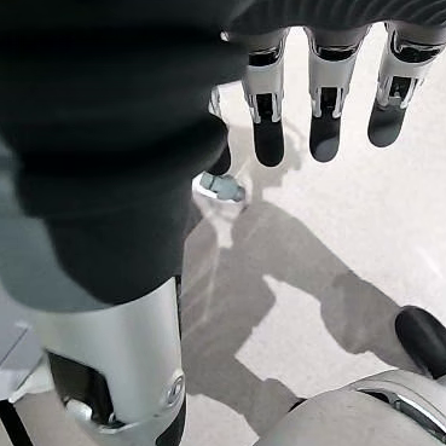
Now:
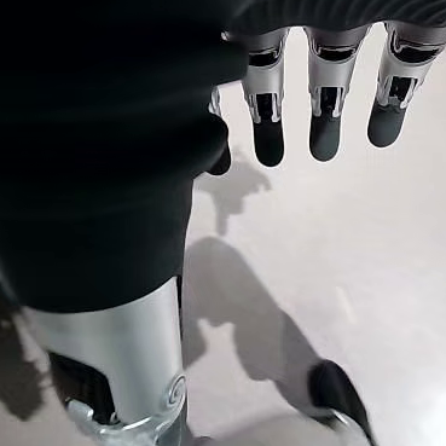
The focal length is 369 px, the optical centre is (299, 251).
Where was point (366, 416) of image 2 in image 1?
out of view
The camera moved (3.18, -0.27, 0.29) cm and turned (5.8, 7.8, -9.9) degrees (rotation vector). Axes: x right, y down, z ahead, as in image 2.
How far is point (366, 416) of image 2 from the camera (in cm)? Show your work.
Match in image 1: out of view, so can't triangulate
Estimated depth ≈ 59.8 cm
